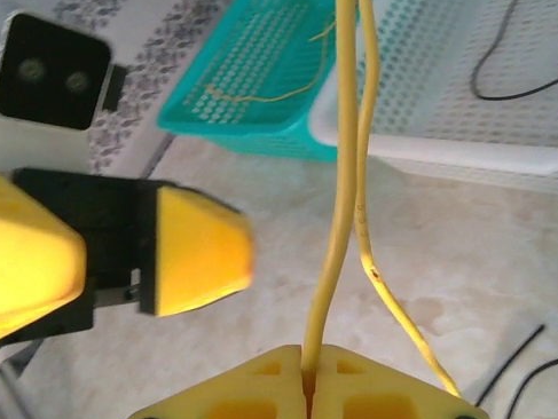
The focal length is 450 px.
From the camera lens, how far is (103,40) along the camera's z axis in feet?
0.633

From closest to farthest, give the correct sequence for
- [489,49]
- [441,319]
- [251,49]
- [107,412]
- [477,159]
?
[477,159] < [441,319] < [489,49] < [107,412] < [251,49]

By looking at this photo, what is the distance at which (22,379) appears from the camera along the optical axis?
645mm

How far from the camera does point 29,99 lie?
18.1cm

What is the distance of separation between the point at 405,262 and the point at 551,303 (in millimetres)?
115

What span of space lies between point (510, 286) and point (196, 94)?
0.438 meters

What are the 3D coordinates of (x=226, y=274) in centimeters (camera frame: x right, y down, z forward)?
(-2.0, 2.5, 17.6)

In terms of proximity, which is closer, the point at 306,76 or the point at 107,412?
the point at 107,412

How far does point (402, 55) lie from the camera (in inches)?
16.69

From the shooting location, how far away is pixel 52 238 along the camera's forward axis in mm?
114

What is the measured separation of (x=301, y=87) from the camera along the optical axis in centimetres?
59.4

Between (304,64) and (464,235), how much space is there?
1.195 feet

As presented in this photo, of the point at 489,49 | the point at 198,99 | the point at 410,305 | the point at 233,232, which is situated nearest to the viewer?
the point at 233,232

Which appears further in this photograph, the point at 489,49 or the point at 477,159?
the point at 489,49

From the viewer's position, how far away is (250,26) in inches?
24.68

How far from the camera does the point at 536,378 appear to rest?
27.7cm

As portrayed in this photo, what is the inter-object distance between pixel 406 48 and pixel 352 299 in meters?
0.244

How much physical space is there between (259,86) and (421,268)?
1.257 feet

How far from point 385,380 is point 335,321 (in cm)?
32.4

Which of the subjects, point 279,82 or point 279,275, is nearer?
point 279,275

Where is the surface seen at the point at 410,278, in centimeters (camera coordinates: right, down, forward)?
(10.8, 5.7, 36.6)

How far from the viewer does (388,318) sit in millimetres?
360

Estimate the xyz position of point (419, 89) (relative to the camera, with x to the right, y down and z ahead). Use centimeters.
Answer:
(13.9, -11.8, 43.6)
